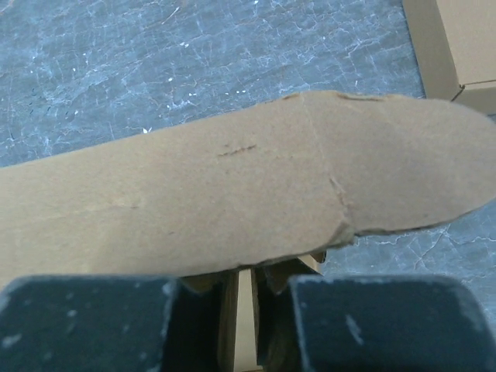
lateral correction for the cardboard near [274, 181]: 8 mm right
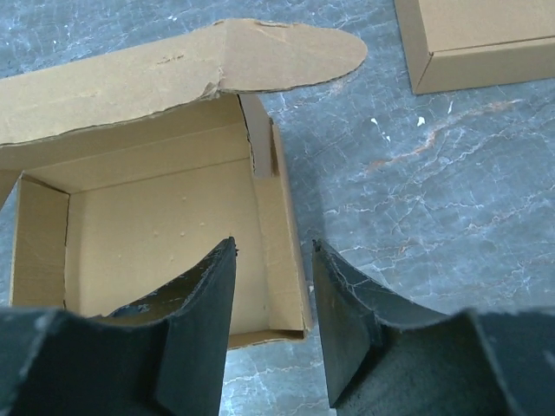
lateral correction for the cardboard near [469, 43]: 171 mm right
